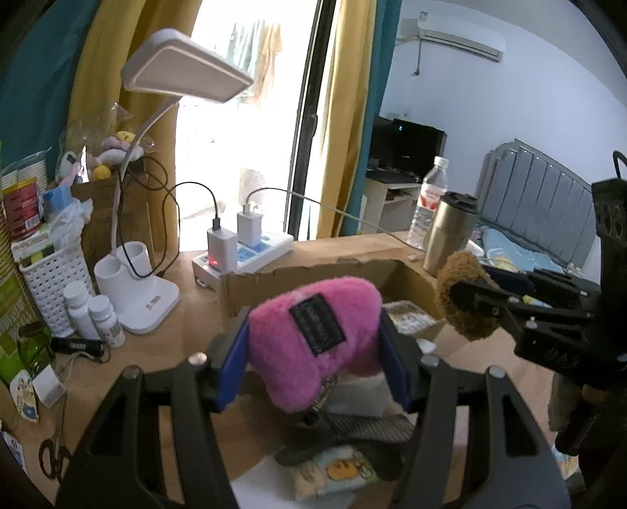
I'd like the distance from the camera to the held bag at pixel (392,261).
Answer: No held bag in view, so I can't say.
Locate a brown plush with one point.
Answer: (473,269)
Any worktop in view?
Answer: Yes.
Find the pink plush. Give the pixel, then the depth in centimetres.
Answer: (314,341), 9.4 centimeters
